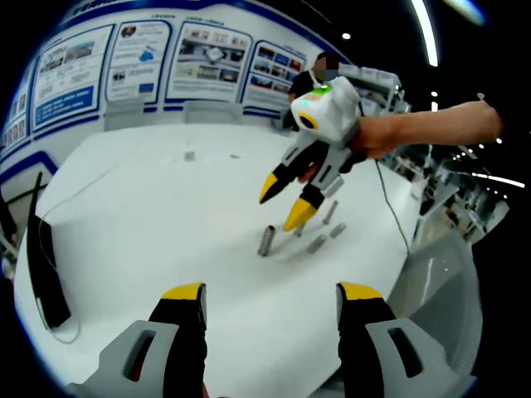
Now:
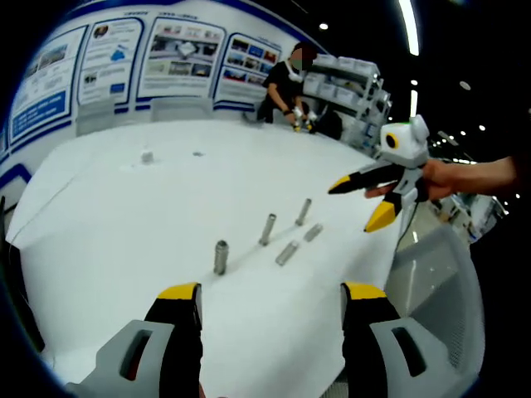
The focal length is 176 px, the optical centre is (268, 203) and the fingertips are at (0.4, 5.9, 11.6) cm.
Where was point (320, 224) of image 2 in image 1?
[344, 223]
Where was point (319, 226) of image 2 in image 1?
[342, 225]
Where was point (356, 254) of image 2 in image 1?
[373, 252]
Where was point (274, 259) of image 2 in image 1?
[305, 249]
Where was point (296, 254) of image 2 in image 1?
[324, 245]
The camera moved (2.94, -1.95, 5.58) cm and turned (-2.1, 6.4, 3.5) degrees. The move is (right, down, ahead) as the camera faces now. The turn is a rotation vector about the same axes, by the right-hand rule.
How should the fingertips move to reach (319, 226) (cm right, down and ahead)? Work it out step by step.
Same point in image 1: (342, 225)
Lens distortion: small
Without the rotation = (342, 225) rotated by (2.1, -6.4, -3.5) degrees = (321, 214)
Parallax in y = 214 - 226 = -12 px
Pixels from centre = 214 - 203 = 11 px
Depth = (focal length * move down - pixels from centre * move ahead) / parallax = (176 * (-1.95) - 11 * 5.58) / (-12) = (-343.2 - 61.38) / (-12) = -404.58 / (-12) = 33.7 cm
Right of the camera ~ 10.0 cm
Down from the camera ~ 4.7 cm
From the fingertips = (right, down, depth) - fingertips = (10.0, 4.7, 33.7) - (0.4, 5.9, 11.6) = (9.6, -1.2, 22.1) cm
Is that point where the fingertips would close? no
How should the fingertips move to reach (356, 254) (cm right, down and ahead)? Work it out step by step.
Same point in image 1: (373, 252)
Lens distortion: large, but it has little effect on this depth
Without the rotation = (373, 252) rotated by (2.1, -6.4, -3.5) degrees = (350, 237)
Parallax in y = 237 - 254 = -17 px
Pixels from centre = 237 - 203 = 34 px
Depth = (focal length * move down - pixels from centre * move ahead) / parallax = (176 * (-1.95) - 34 * 5.58) / (-17) = (-343.2 - 189.72) / (-17) = -532.92 / (-17) = 31.3 cm
Right of the camera ~ 17.7 cm
Down from the camera ~ 10.5 cm
From the fingertips = (right, down, depth) - fingertips = (17.7, 10.5, 31.3) - (0.4, 5.9, 11.6) = (17.3, 4.6, 19.7) cm
Is that point where the fingertips would close? no
